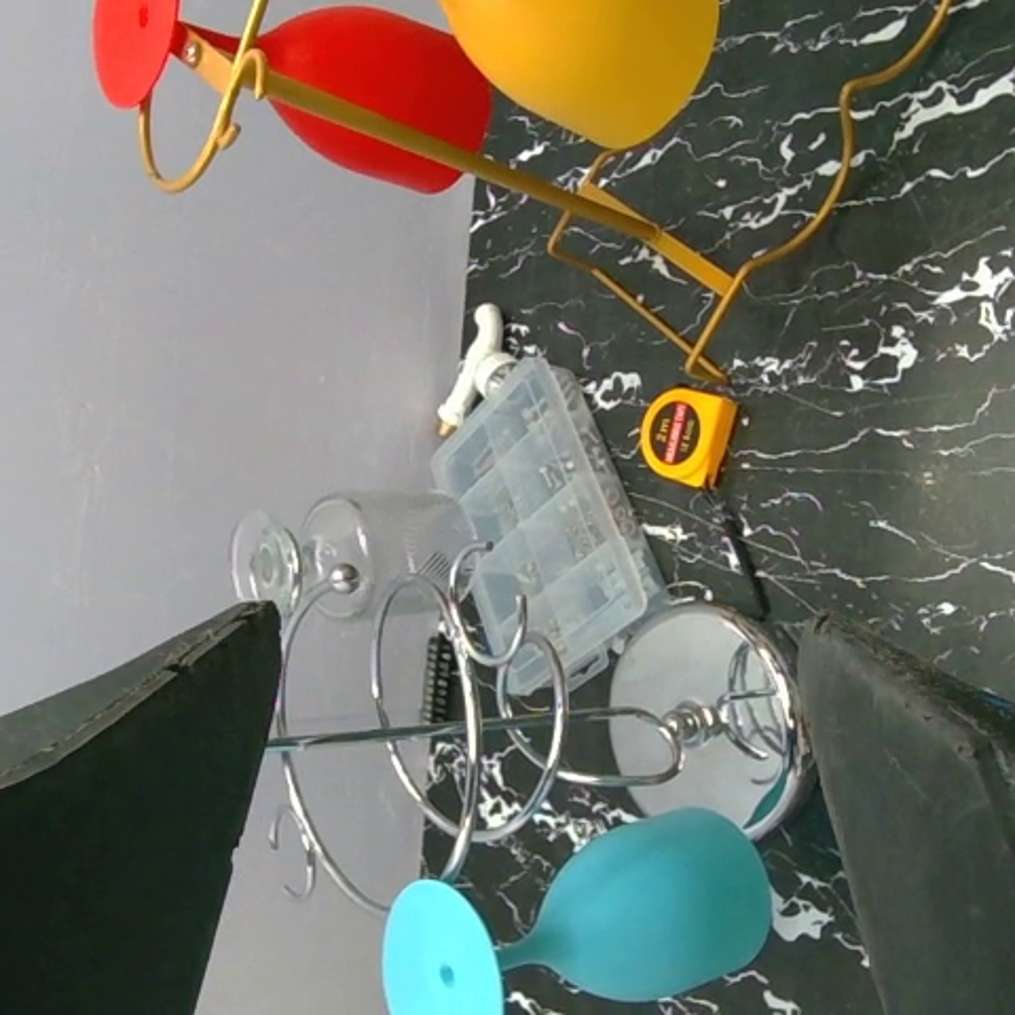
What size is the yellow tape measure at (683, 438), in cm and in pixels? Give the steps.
True size ≈ 5.7 cm
Edge pixels: (670, 480), (699, 391)
Size in the image = √((699 − 670)² + (480 − 391)²) = 94 px
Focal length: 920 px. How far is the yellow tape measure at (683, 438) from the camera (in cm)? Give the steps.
Distance = focal length × true size ÷ size in the image = 920 × 5.7 ÷ 94 = 55.8 cm
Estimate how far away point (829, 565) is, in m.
0.509
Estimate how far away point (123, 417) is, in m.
0.594
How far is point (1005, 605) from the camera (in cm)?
44.0
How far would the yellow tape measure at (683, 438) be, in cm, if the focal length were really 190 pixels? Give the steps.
Distance = focal length × true size ÷ size in the image = 190 × 5.7 ÷ 94 = 11.5 cm
